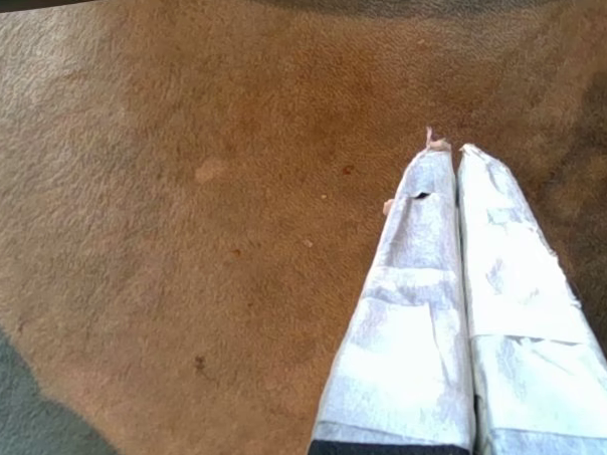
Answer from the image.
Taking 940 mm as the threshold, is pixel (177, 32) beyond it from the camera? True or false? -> false
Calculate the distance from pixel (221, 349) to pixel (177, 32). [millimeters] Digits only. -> 293
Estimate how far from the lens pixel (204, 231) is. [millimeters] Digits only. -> 615
